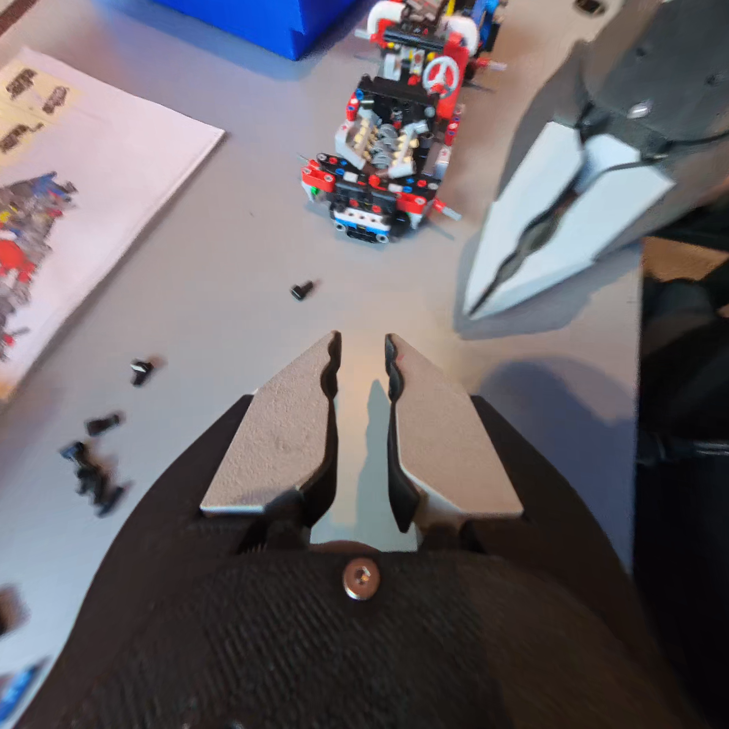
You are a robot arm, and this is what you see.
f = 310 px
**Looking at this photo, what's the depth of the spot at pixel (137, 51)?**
27.8 cm

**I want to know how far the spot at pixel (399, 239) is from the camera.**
22.9 cm

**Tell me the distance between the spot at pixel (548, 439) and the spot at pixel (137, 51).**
46.8 cm

